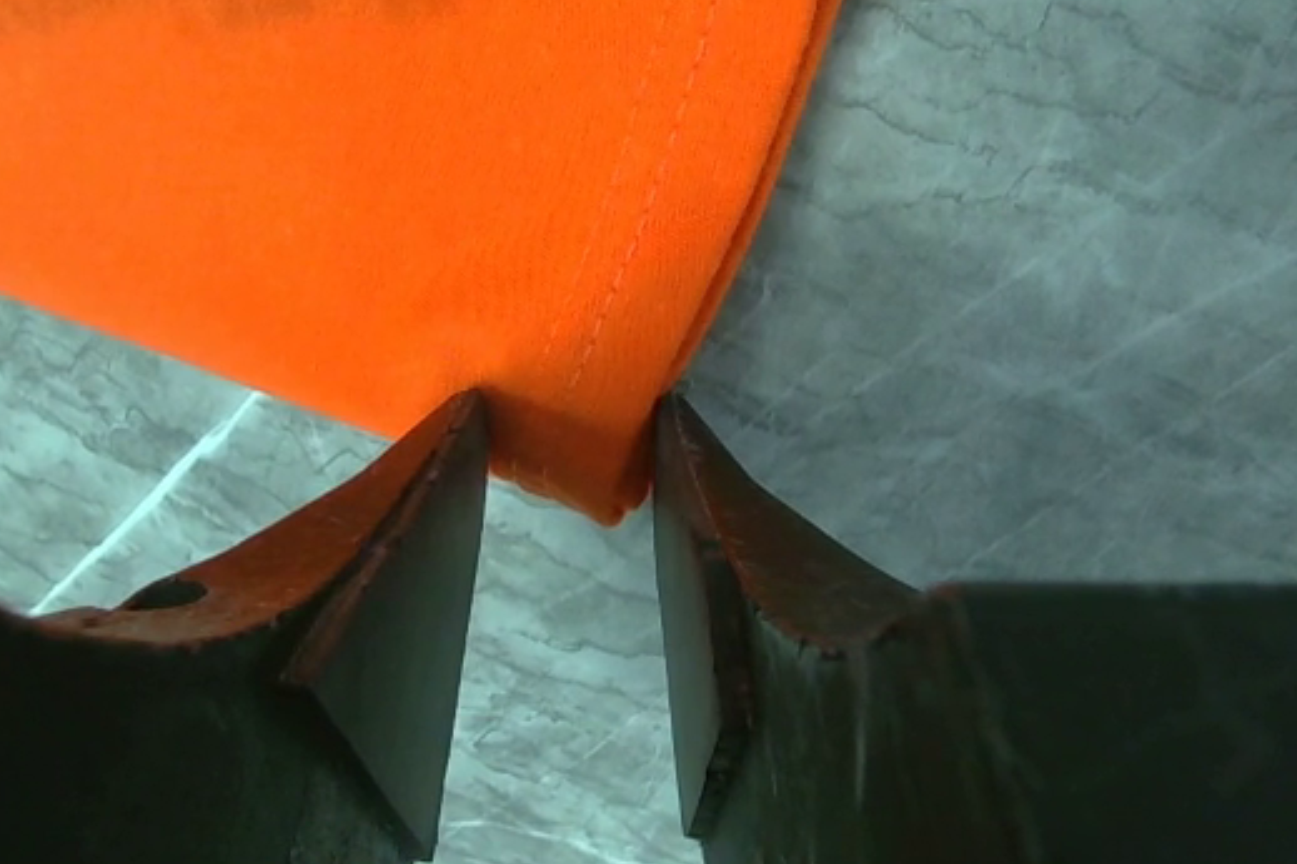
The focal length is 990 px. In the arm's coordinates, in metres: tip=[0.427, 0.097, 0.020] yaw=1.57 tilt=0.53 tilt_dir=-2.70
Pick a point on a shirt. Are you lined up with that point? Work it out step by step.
Shirt: pixel (234, 76)
Going straight down, the gripper lands at: (565, 417)
Error right in the picture ≈ -0.049 m
Error up in the picture ≈ 0.049 m
Picture right, in the arm's axes = (cos(yaw), sin(yaw)) = (cos(1.57), sin(1.57)) = (0.001, 1.000)
Picture up, in the arm's axes = (-sin(yaw), cos(yaw)) = (-1.000, 0.001)
Move = error right × picture right + error up × picture up = -0.049 × (0.001, 1.000) + 0.049 × (-1.000, 0.001) = (-0.049, -0.049) m
New position = tip + move = (0.427, 0.097) + (-0.049, -0.049) = (0.378, 0.048) m
Length of the move = √((-0.049)² + (-0.049)²) = 0.069 m
Lined up (within 0.02 m)? 0.069 ≥ 0.02, so no
